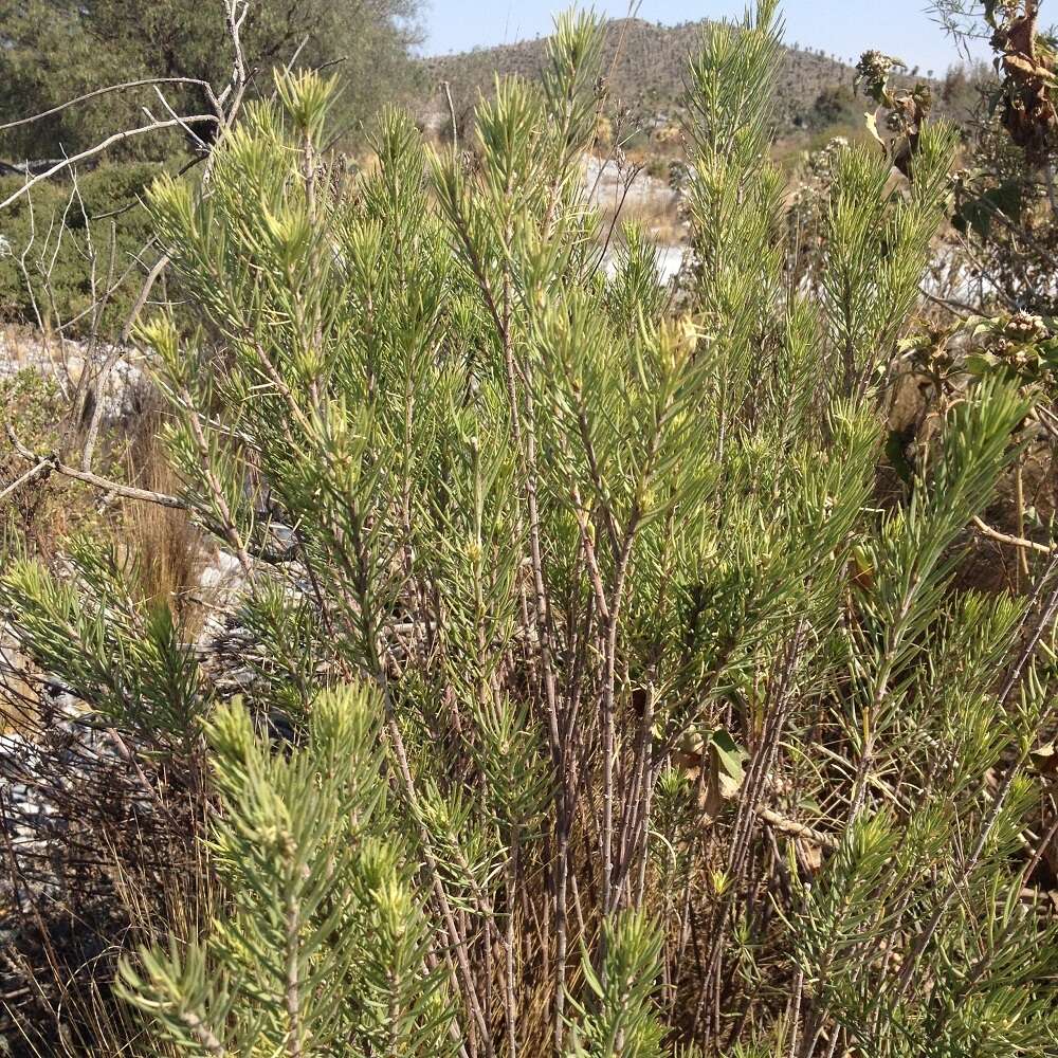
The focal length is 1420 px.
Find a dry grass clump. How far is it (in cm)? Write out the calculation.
Location: (159, 526)
Opposite edges: (138, 418), (188, 632)
Size in pixels = sqrt((188 - 138)^2 + (632 - 418)^2) = 220 px
Real size ≈ 45.0 cm
Distance = focal length * real size / size in pixels = 1420 * 45.0 / 220 = 290.5 cm
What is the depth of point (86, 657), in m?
2.187
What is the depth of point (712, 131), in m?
2.241
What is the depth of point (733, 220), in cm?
222.8
